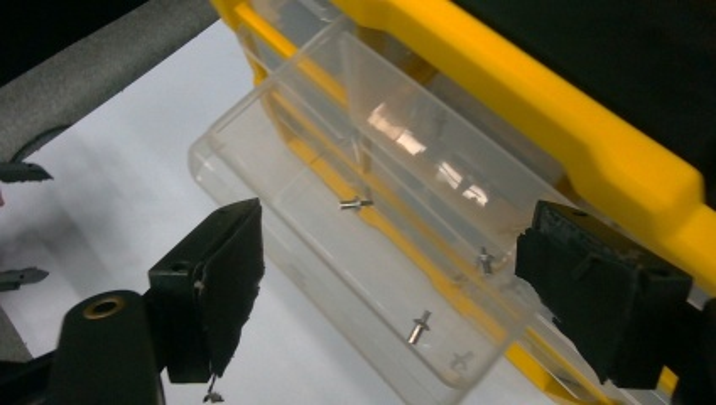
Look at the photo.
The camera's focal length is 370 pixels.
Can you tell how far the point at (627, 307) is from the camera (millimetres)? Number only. 65
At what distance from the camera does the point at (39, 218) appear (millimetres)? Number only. 434
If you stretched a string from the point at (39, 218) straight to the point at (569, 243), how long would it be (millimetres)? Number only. 553
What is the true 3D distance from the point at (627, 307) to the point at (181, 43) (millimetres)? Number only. 1542
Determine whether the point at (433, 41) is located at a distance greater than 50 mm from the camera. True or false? True
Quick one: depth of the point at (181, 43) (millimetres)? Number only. 1315
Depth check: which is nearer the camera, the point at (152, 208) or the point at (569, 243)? point at (569, 243)
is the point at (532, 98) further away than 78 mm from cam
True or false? True
